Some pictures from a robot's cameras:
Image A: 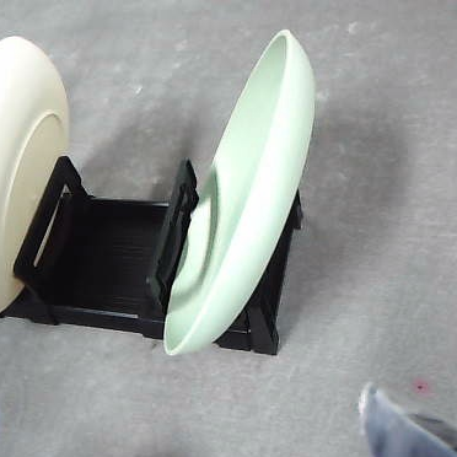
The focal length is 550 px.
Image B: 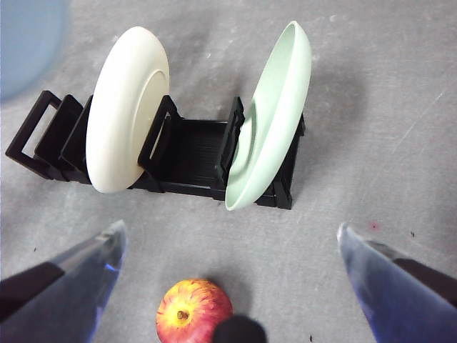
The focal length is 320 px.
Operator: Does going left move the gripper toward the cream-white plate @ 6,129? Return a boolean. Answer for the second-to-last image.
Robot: true
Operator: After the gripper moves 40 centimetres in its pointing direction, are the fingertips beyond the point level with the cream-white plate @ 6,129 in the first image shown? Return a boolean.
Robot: true
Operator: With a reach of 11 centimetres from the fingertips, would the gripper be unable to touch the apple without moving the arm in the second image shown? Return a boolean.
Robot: true
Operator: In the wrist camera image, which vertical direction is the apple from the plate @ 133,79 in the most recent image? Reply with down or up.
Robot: down
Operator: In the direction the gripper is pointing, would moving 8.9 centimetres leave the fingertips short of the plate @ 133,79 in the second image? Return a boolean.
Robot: true
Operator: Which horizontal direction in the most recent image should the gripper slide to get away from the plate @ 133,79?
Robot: right
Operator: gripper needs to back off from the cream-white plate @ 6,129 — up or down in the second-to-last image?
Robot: down
